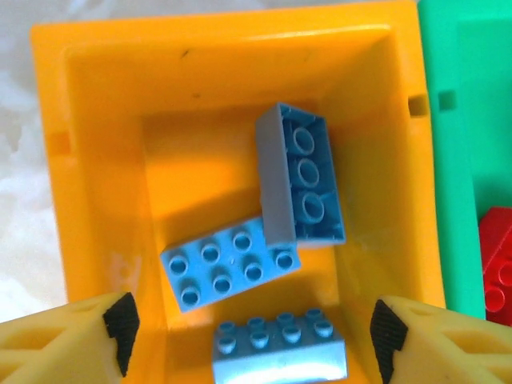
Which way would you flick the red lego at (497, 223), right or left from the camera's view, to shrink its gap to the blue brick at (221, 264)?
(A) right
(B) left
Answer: B
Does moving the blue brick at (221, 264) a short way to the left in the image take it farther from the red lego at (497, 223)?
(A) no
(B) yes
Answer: B
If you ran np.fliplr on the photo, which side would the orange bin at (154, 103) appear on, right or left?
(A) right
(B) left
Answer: A
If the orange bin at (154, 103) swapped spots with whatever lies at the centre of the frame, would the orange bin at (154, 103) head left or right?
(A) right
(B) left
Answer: A
